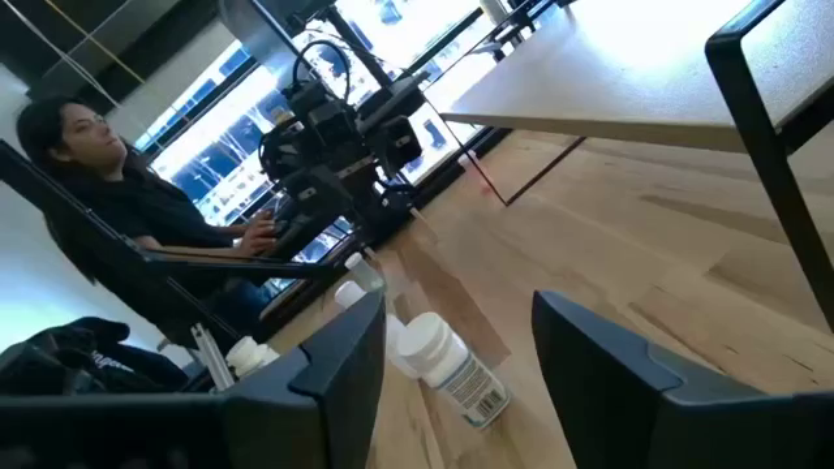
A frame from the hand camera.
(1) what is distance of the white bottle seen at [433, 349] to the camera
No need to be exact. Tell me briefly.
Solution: 282 millimetres.
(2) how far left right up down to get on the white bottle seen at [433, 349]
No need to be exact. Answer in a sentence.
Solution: Shift 5 millimetres to the left and 115 millimetres down.
